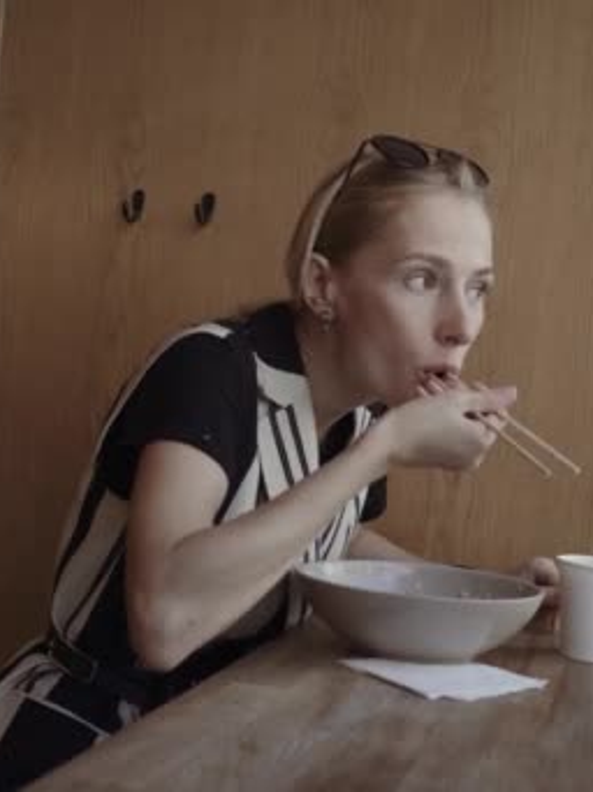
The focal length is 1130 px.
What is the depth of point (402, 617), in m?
1.15
